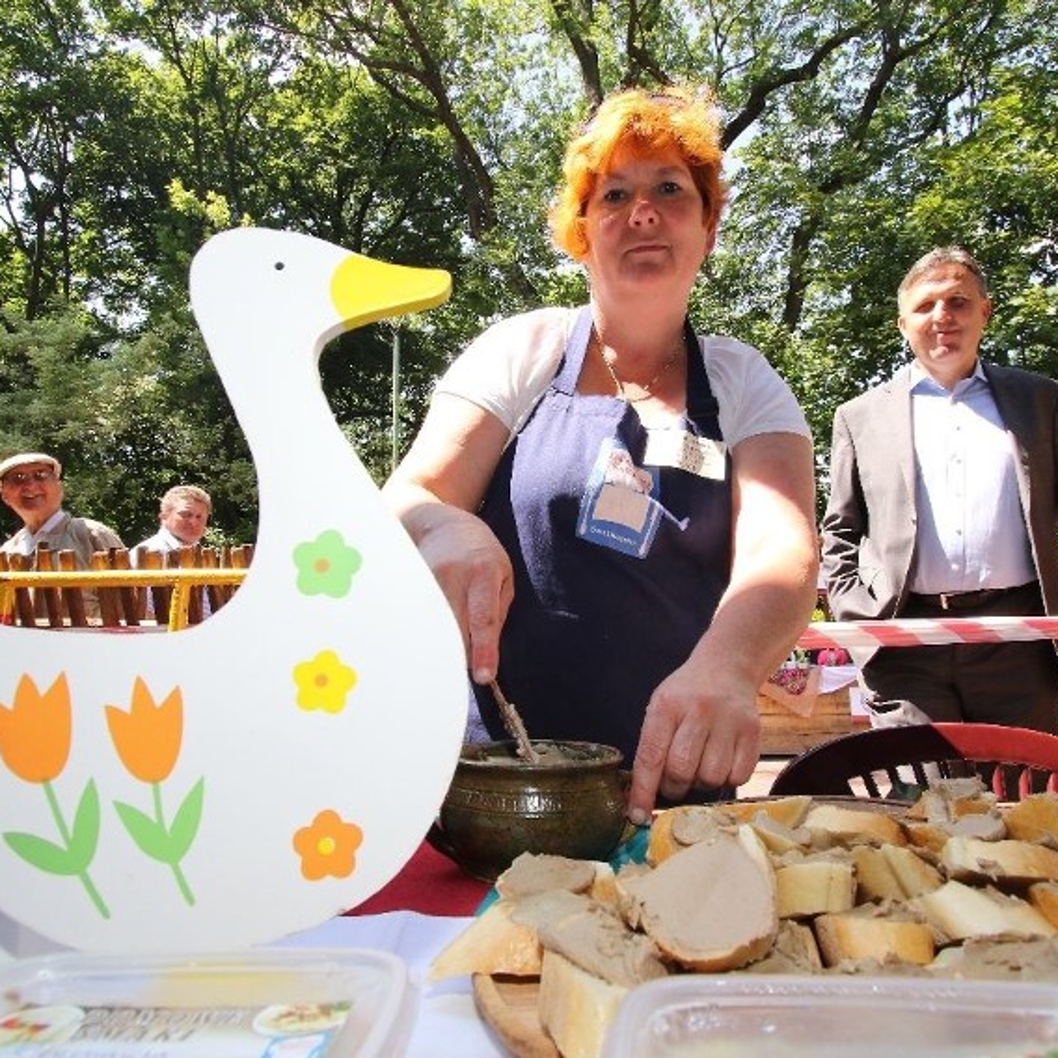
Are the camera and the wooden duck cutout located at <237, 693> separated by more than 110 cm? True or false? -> False.
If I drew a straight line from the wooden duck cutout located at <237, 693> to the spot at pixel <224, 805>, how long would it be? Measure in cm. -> ~6.7 cm.
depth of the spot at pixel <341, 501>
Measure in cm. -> ~75.7 cm.
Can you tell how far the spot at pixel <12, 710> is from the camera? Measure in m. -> ~0.748 m.
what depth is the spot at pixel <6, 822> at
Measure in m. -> ~0.753 m.
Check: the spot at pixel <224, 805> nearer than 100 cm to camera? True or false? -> True.
